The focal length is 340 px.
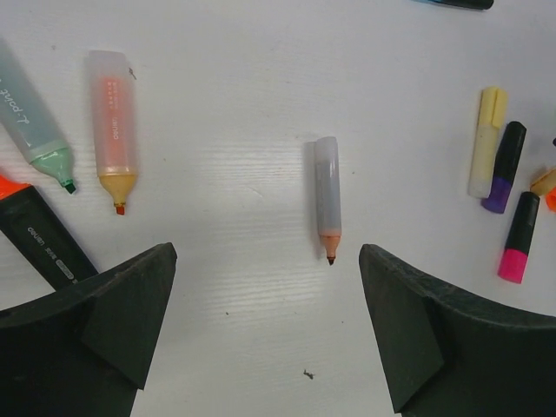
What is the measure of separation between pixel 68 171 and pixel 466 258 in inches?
14.49

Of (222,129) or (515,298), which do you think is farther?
(515,298)

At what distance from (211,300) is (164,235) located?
0.06m

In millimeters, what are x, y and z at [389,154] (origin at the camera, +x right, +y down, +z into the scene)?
(101, -55, 314)

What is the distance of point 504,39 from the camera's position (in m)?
0.38

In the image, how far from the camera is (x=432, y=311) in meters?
0.08

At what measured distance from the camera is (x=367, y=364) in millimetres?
309

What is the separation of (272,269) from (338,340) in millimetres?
91

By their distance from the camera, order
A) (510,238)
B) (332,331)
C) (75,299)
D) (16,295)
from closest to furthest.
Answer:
(75,299) → (16,295) → (332,331) → (510,238)

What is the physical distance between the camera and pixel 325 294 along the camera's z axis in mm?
289

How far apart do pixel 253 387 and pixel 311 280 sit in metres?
0.10

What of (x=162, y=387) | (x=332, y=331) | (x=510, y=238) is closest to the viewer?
(x=162, y=387)

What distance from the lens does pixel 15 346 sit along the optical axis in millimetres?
62

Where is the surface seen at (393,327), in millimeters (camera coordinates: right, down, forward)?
(37, 37, 110)

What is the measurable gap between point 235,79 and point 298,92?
53 millimetres

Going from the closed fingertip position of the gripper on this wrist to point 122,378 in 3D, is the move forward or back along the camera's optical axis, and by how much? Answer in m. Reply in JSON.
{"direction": "back", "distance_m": 0.048}

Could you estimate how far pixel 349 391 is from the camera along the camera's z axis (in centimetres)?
30.2

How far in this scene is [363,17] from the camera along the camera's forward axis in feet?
0.98

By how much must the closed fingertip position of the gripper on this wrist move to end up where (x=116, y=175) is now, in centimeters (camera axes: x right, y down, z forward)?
(-9.7, -4.0, 6.4)

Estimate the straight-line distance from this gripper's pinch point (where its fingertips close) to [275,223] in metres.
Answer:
0.12

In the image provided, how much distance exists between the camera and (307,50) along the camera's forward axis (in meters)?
0.28

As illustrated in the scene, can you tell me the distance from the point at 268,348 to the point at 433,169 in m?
0.23

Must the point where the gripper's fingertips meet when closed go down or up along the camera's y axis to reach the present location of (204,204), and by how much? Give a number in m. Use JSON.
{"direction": "up", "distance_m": 0.023}

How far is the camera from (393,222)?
12.50 inches

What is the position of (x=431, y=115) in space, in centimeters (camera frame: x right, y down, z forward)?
(14.9, -9.6, 33.4)

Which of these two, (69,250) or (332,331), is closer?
(69,250)
